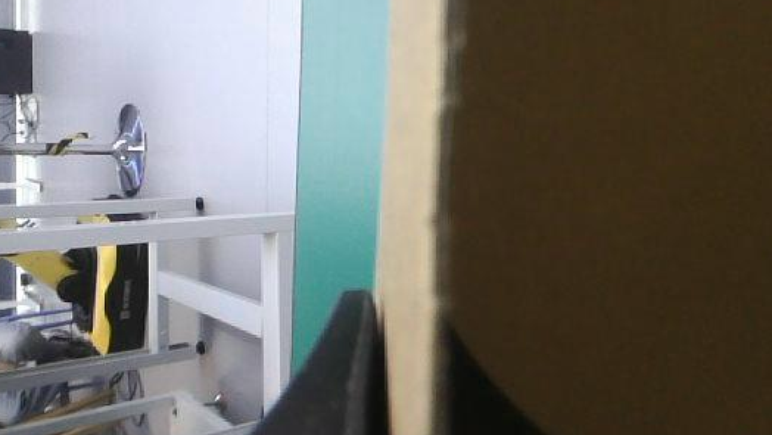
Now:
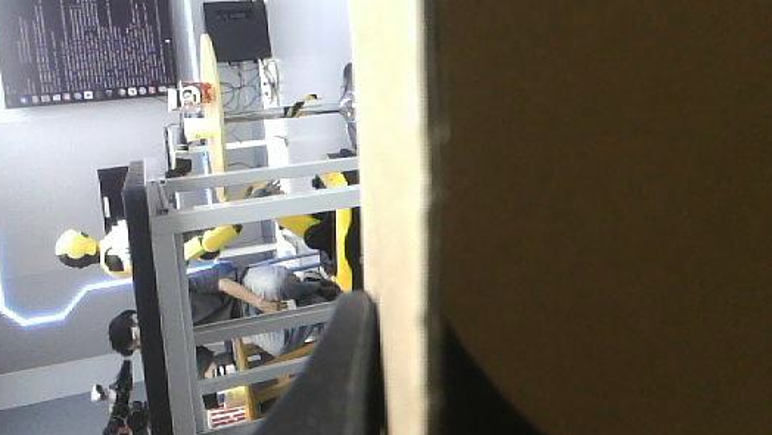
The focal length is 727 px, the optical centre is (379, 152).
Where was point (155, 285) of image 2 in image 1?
out of view
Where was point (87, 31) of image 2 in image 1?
out of view
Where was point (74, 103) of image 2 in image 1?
out of view
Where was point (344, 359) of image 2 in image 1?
on the gripper
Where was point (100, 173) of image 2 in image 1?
out of view
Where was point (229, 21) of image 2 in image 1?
out of view
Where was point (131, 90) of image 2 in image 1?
out of view
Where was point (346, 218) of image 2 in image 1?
[110, 267]
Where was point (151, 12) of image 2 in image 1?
out of view
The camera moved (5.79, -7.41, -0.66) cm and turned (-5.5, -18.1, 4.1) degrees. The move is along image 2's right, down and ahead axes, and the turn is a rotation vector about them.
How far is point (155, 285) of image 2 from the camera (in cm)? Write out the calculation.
Match in image 1: out of view, so can't triangulate
Estimated depth ≈ 155.0 cm
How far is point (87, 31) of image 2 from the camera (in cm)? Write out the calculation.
Match in image 1: out of view, so can't triangulate
Estimated depth ≈ 493.2 cm
